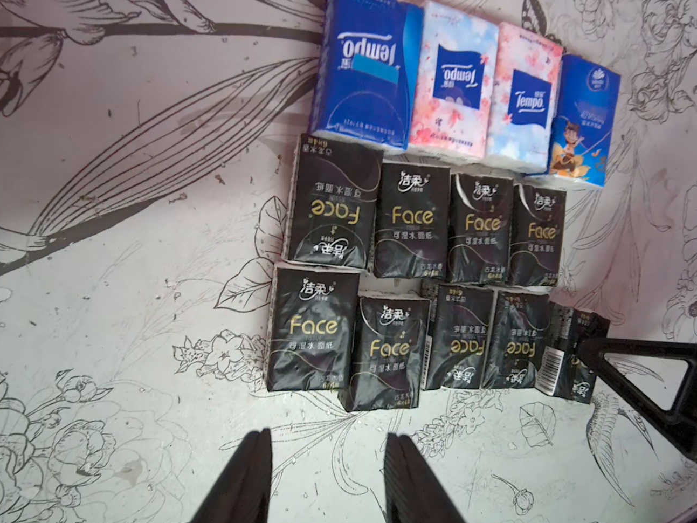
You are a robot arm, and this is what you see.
Operator: Is the laid-out pocket tissues at a distance of less than 20 cm from the tips of the gripper fingers? Reply YES or NO.
Robot: YES
